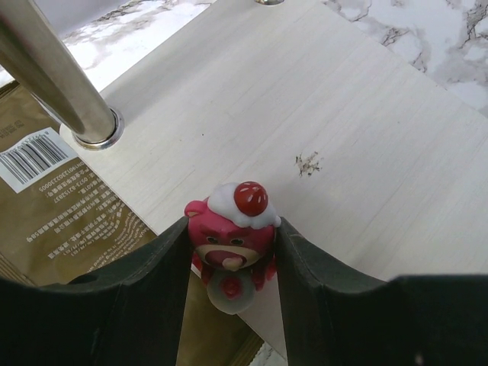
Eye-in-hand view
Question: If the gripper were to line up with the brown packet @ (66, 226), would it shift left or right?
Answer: left

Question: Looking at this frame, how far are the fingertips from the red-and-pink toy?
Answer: ~2.5 cm

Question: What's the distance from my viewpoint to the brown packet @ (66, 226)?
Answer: ~20.4 cm

